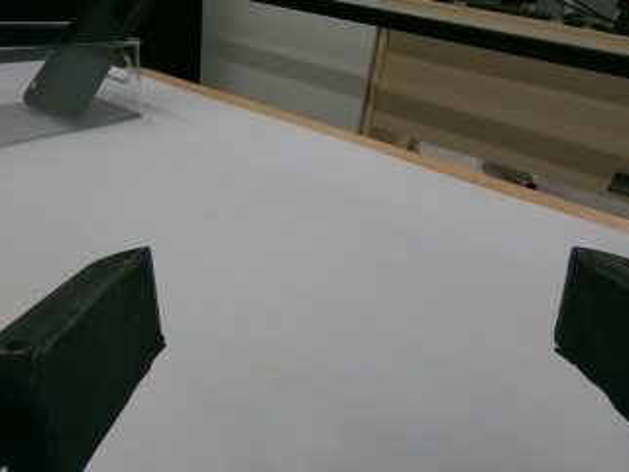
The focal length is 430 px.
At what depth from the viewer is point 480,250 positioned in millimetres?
301

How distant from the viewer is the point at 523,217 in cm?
35.8

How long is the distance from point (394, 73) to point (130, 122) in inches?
46.71

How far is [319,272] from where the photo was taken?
0.838ft

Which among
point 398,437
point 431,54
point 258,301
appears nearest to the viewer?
point 398,437

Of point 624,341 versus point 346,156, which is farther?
point 346,156

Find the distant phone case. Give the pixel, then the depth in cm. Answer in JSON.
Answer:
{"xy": [75, 63], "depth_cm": 36.2}

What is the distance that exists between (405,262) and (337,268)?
4.8cm

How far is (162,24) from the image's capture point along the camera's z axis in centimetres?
145.5

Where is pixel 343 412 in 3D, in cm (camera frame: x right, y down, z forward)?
(1.2, 7.2, 17.5)

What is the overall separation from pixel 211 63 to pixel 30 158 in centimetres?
160.6

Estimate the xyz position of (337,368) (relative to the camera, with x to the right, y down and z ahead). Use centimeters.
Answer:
(1.0, 6.0, 19.4)

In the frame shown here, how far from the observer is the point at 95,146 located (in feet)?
1.20

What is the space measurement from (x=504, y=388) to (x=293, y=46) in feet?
5.13

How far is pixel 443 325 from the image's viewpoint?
0.749 feet

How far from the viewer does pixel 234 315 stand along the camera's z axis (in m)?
0.21

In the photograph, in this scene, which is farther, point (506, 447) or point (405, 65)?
point (405, 65)

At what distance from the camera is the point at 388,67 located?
1.44m
